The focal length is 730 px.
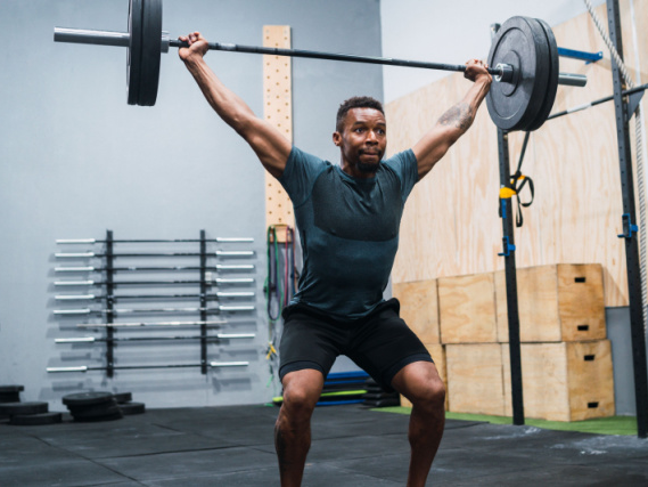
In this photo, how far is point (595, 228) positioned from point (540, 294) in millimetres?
571

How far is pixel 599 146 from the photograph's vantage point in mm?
4464

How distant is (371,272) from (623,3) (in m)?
3.17

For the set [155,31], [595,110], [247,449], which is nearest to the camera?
[155,31]

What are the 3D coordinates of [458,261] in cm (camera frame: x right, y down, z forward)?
(102, 14, 554)

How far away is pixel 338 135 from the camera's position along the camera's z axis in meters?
2.21

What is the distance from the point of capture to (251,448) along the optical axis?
3.57 m

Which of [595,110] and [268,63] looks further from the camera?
[268,63]

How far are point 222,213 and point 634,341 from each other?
11.7 feet

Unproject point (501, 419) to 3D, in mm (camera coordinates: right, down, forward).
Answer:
(1064, 1050, 4380)

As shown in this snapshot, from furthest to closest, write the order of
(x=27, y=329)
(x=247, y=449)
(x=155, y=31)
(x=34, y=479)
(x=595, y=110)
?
(x=27, y=329) → (x=595, y=110) → (x=247, y=449) → (x=34, y=479) → (x=155, y=31)

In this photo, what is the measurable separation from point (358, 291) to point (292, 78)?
465 centimetres

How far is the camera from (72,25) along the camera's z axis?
19.7ft

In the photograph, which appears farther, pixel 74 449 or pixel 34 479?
pixel 74 449

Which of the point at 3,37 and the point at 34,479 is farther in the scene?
the point at 3,37

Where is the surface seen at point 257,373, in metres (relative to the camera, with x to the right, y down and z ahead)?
(-0.54, 1.06, 5.97)

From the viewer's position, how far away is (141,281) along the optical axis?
228 inches

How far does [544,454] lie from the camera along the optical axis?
315cm

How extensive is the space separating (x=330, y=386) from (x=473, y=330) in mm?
1497

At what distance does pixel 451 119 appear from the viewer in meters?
2.36

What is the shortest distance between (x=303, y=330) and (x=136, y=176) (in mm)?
4292

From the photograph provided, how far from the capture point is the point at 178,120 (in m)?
6.11

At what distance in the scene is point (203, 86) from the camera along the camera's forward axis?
2.06m
